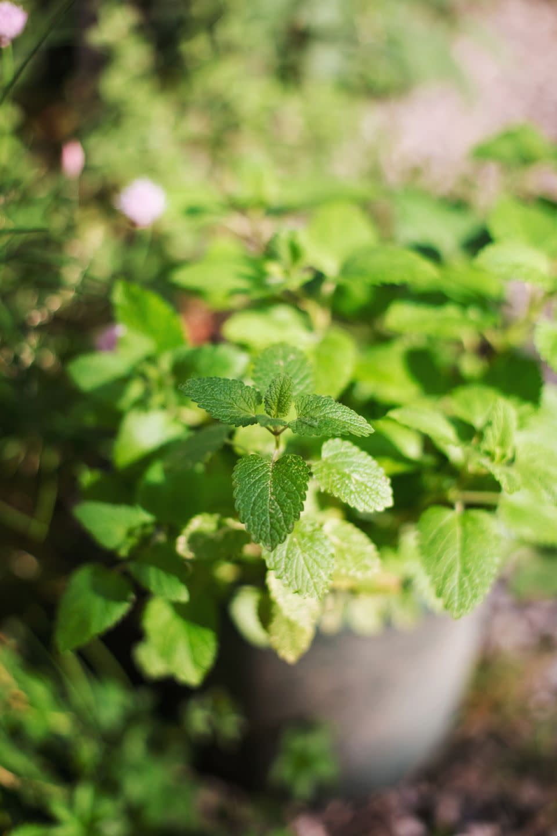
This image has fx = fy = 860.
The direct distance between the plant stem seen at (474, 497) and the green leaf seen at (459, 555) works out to 0.065 meters.
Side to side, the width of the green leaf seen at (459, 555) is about 0.054 meters.
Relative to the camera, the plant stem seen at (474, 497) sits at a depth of 0.506 meters.
